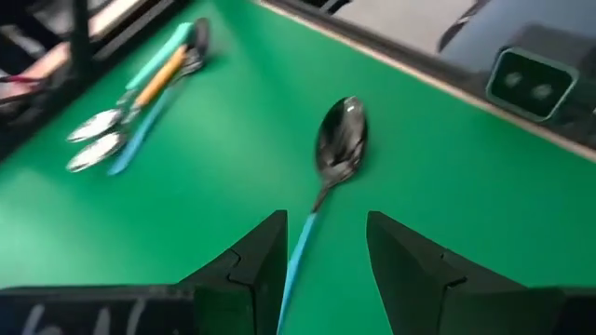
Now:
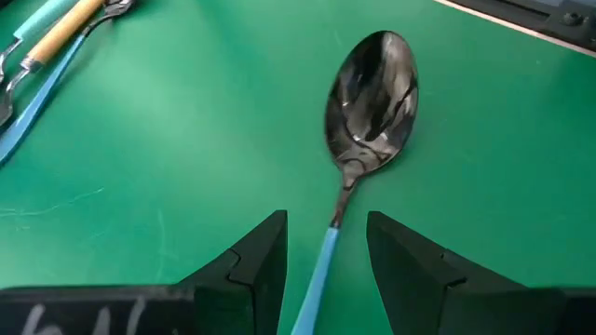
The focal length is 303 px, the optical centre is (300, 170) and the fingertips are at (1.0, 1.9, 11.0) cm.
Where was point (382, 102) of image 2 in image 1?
[345, 142]
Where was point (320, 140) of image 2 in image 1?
[312, 160]
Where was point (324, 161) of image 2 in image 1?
[313, 174]
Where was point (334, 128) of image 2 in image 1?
[320, 154]
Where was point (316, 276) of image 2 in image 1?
[294, 256]
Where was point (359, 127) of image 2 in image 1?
[330, 156]
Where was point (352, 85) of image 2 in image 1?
[326, 133]
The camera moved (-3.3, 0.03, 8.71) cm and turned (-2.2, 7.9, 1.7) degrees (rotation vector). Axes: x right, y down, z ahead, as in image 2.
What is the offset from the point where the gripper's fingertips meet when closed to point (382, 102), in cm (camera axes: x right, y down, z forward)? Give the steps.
Match in image 1: (345, 142)
Lens distortion: small
Without the rotation = (345, 142) rotated by (2.2, -7.9, -1.7) degrees = (302, 130)
Shift in x = 302 - 382 = -80 px
Pixels from centre = 302 - 300 = 2 px
Depth = (focal length × move right - pixels from centre × move ahead) / shift = (303 × (-3.3) - 2 × 8.71) / (-80) = (-999.9 - 17.42) / (-80) = -1017.32 / (-80) = 12.7 cm
Right of the camera = (x - centre x) × depth / focal length = (382 - 300) × 12.7 / 303 = 3.4 cm
Down from the camera = (y - centre y) × depth / focal length = (102 - 170) × 12.7 / 303 = -2.9 cm
Offset = (right, down, depth) - fingertips = (3.4, -2.9, 12.7) - (1.0, 1.9, 11.0) = (2.4, -4.8, 1.7) cm
If I closed now, would that point be between the fingertips? no
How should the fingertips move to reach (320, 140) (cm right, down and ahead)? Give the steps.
Match in image 1: (312, 160)
Lens distortion: small
Without the rotation = (312, 160) rotated by (2.2, -7.9, -1.7) degrees = (270, 149)
Shift in x = 270 - 320 = -50 px
Pixels from centre = 270 - 300 = -30 px
Depth = (focal length × move right - pixels from centre × move ahead) / shift = (303 × (-3.3) - (-30) × 8.71) / (-50) = (-999.9 - (-261.3)) / (-50) = -738.6 / (-50) = 14.8 cm
Right of the camera = (x - centre x) × depth / focal length = (320 - 300) × 14.8 / 303 = 1.0 cm
Down from the camera = (y - centre y) × depth / focal length = (140 - 170) × 14.8 / 303 = -1.5 cm
Offset = (right, down, depth) - fingertips = (1.0, -1.5, 14.8) - (1.0, 1.9, 11.0) = (0.0, -3.4, 3.8) cm
If I closed now, would that point be between the fingertips? no
